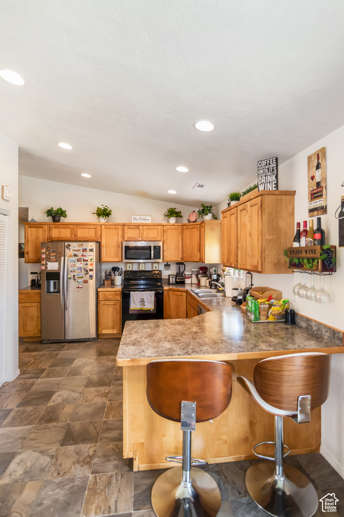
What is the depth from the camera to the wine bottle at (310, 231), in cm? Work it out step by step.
Edges: (310, 219), (309, 246)
Real size across the view: about 20.2 cm
Size in the image = sqrt((310 - 309)^2 + (246 - 219)^2) = 27 px
Focal length: about 250 px
Depth = focal length * real size / size in the image = 250 * 20.2 / 27 = 187.0 cm
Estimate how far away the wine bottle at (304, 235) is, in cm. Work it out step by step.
Edges: (306, 220), (301, 246)
Real size across the view: about 21.0 cm
Size in the image = sqrt((306 - 301)^2 + (246 - 220)^2) = 26 px
Depth = focal length * real size / size in the image = 250 * 21.0 / 26 = 201.9 cm
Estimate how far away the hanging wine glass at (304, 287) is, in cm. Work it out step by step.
Edges: (305, 273), (299, 297)
Real size across the view: about 19.4 cm
Size in the image = sqrt((305 - 299)^2 + (297 - 273)^2) = 25 px
Depth = focal length * real size / size in the image = 250 * 19.4 / 25 = 194.0 cm
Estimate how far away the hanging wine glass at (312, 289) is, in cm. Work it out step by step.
Edges: (313, 274), (306, 299)
Real size across the view: about 19.3 cm
Size in the image = sqrt((313 - 306)^2 + (299 - 274)^2) = 26 px
Depth = focal length * real size / size in the image = 250 * 19.3 / 26 = 185.6 cm
